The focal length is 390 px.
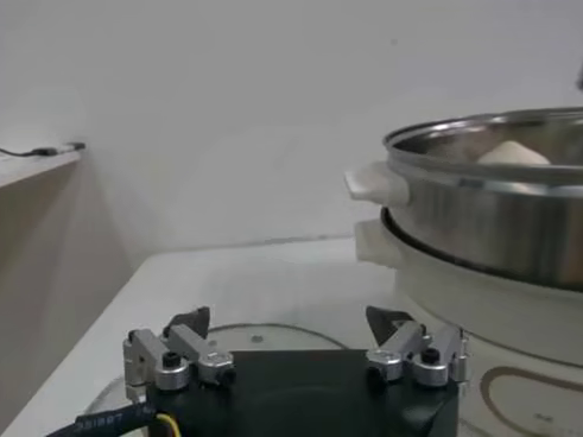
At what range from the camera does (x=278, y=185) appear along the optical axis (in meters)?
0.709

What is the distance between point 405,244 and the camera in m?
0.318

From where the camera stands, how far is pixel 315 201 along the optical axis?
719 millimetres

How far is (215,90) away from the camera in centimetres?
65.4

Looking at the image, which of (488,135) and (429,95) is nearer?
(488,135)

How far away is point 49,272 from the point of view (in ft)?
2.468

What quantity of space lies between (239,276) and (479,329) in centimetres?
40.5

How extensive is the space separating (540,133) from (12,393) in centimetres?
111.9

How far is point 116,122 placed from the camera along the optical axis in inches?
26.26

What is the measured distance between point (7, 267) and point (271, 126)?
600 mm

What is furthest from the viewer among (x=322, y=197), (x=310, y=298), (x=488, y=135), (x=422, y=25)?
(x=322, y=197)

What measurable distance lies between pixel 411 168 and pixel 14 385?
3.264 ft

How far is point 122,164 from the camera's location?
27.15 inches

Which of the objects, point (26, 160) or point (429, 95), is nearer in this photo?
point (26, 160)

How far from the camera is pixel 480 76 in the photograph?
646 mm

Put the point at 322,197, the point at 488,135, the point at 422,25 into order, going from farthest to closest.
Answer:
1. the point at 322,197
2. the point at 422,25
3. the point at 488,135

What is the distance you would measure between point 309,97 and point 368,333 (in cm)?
39.5

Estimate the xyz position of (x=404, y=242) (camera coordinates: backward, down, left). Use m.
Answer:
(-0.318, 0.019, -0.089)

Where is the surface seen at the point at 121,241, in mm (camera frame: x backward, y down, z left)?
(-736, 45, 329)

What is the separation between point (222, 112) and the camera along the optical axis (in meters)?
0.666

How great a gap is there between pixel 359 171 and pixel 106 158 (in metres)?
0.519

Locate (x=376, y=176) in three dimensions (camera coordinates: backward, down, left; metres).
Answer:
(-0.333, -0.035, -0.071)

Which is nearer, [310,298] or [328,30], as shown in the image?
[310,298]
